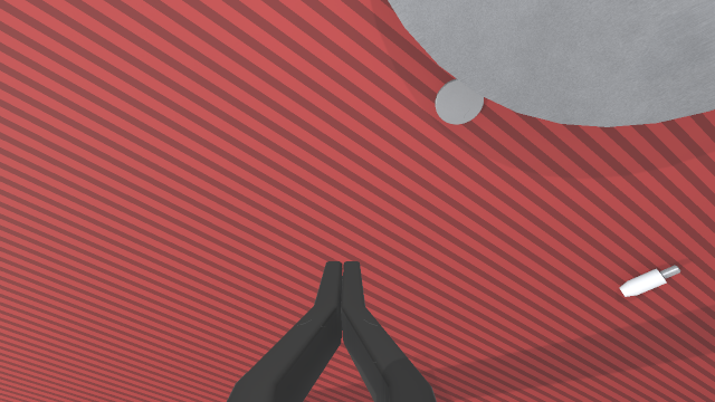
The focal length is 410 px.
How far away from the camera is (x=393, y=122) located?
0.218 meters

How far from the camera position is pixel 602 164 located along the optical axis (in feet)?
0.759

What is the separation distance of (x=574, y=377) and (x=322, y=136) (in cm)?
31.8

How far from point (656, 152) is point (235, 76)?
23.1 centimetres

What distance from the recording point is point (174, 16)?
7.40 inches

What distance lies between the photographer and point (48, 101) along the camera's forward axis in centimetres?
21.4

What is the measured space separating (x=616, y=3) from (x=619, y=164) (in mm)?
92

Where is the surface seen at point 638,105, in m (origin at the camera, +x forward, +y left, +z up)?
(0.187, -0.129, 0.044)

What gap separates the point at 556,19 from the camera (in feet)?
0.584

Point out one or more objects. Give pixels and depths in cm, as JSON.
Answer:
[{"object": "coin", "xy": [457, 103], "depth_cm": 20.9}, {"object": "plug", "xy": [648, 281], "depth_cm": 27.5}]

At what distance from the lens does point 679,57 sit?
18.1 centimetres

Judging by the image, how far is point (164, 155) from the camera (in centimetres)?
23.2

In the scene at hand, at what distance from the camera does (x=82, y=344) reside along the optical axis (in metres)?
0.342

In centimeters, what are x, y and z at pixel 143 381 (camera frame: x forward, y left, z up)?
(37.5, 19.7, -16.7)

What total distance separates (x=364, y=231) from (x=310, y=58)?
0.114 meters

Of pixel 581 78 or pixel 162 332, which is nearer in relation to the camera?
pixel 581 78

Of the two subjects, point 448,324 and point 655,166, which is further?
point 448,324

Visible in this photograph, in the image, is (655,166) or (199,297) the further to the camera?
(199,297)
